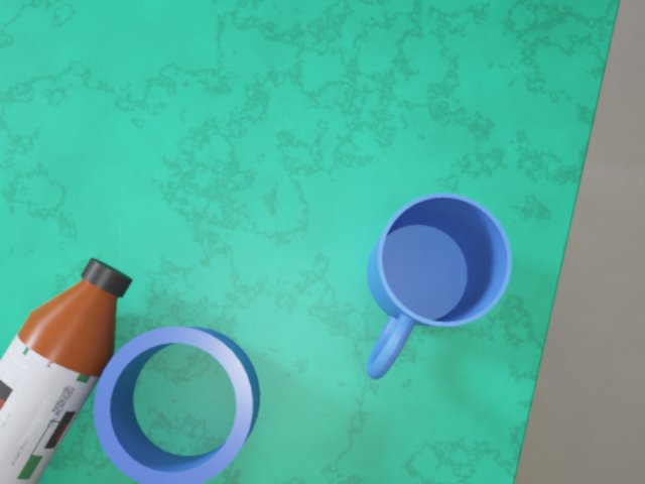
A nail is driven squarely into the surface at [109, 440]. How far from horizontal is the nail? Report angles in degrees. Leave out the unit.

90

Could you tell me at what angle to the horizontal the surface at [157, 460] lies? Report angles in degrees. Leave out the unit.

90

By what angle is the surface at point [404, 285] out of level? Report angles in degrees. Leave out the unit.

0

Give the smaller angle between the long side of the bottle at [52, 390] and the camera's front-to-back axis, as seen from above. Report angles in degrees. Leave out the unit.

29

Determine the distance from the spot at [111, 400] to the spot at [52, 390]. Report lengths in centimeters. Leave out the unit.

3

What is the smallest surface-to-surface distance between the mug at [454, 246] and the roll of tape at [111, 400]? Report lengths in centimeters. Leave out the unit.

7

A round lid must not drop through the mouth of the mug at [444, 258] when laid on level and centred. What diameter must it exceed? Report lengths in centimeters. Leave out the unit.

7

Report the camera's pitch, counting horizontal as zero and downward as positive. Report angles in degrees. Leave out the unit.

83

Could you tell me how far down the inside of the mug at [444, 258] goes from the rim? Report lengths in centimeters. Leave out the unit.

9

